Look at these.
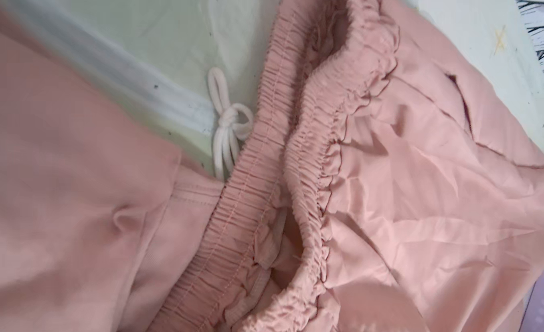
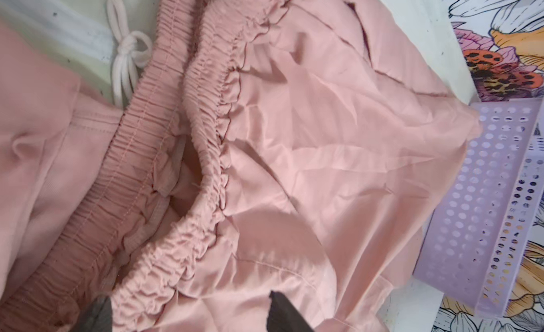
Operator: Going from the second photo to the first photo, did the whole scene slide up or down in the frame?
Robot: down
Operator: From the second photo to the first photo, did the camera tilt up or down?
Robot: up
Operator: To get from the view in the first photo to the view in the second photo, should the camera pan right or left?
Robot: right
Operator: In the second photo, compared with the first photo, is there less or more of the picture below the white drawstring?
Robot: more
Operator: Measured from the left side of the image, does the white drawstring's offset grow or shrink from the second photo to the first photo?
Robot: grow
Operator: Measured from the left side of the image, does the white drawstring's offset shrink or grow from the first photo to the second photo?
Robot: shrink
